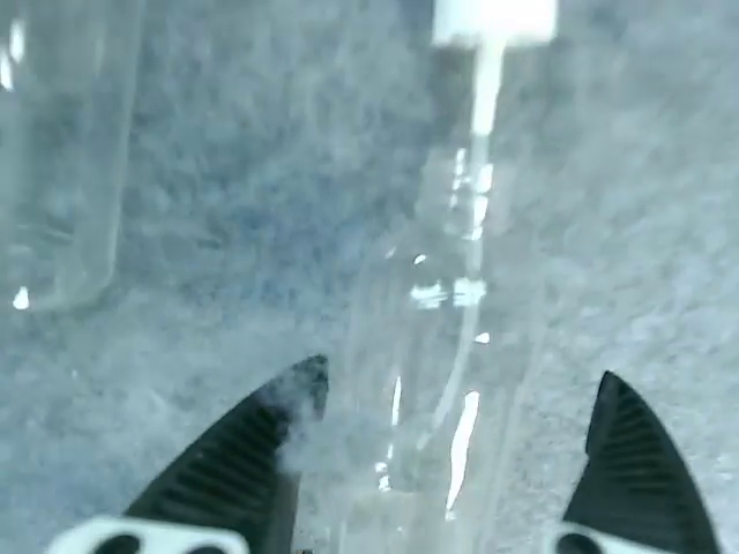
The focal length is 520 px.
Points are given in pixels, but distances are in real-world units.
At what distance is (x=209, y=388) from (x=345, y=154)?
7.7cm

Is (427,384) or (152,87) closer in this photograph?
(152,87)

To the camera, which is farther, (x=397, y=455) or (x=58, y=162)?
(x=397, y=455)

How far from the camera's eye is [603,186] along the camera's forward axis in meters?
0.122

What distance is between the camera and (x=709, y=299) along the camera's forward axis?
0.133 meters

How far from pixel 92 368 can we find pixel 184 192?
60 millimetres

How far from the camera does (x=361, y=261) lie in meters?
0.131

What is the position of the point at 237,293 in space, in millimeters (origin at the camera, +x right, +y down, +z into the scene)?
(-38, 4, 136)

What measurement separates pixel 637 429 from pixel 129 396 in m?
0.130

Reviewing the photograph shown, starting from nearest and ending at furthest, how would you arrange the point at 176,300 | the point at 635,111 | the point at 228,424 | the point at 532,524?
the point at 228,424, the point at 635,111, the point at 176,300, the point at 532,524

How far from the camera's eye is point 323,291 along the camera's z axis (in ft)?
0.443

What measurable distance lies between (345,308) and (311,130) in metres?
0.046

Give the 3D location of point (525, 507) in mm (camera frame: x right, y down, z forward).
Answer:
(45, 72, 163)

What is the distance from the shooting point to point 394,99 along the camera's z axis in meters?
0.116

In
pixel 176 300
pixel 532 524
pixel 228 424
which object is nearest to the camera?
pixel 228 424

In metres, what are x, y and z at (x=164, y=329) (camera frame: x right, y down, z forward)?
(-0.059, 0.014, 0.140)

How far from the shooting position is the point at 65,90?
117 mm

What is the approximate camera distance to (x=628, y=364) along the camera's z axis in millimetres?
142

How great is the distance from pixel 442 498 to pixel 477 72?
11.8cm

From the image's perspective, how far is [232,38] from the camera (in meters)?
0.112

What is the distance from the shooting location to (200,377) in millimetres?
146

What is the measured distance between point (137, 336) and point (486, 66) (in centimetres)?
11.2
